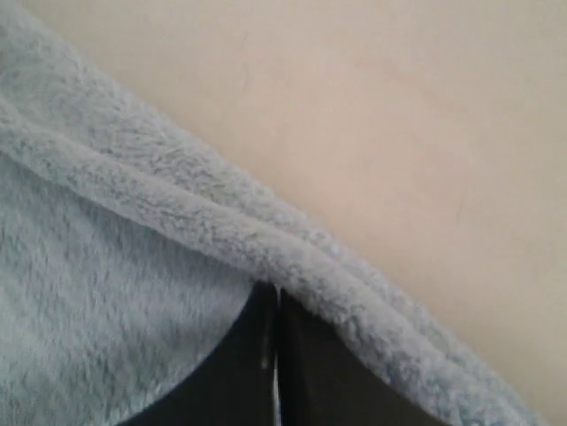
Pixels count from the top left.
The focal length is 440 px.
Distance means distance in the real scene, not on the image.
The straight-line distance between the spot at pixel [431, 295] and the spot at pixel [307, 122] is 0.070 m.
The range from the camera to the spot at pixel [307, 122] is 0.153 m.
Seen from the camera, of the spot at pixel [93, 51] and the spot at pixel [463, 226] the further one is the spot at pixel [93, 51].
